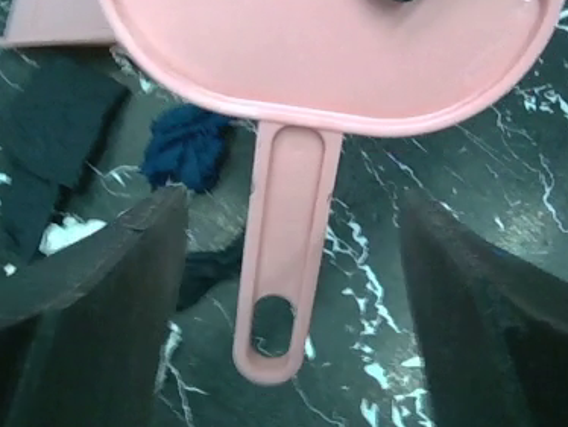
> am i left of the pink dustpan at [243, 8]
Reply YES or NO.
NO
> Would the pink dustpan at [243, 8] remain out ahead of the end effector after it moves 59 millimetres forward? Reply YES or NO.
NO
